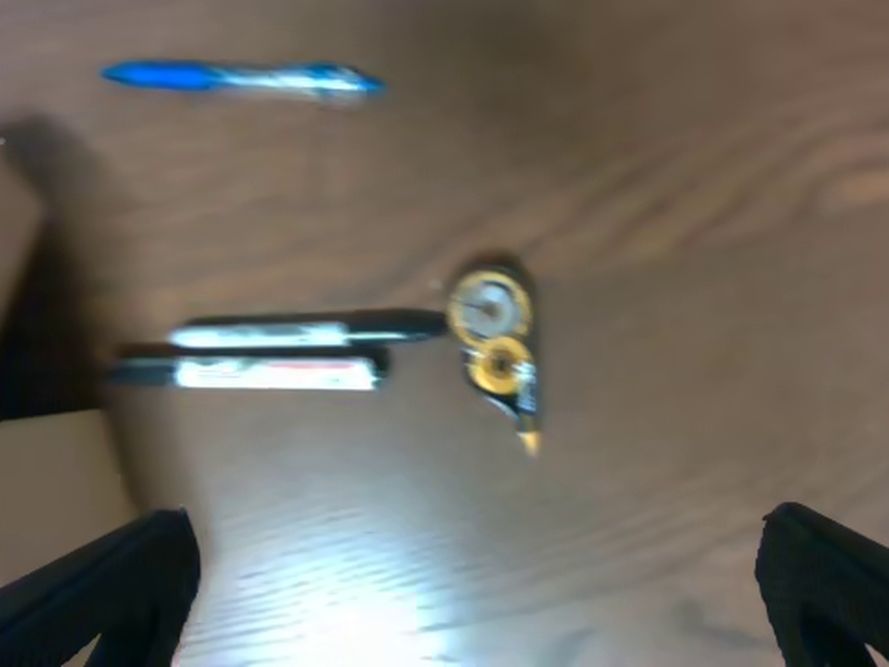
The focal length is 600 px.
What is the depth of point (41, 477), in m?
0.244
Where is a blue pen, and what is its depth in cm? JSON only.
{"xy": [325, 82], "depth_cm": 31.0}
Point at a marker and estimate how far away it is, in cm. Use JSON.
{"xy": [395, 325], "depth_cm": 30.6}
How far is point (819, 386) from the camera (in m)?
0.320
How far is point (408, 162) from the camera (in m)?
0.314
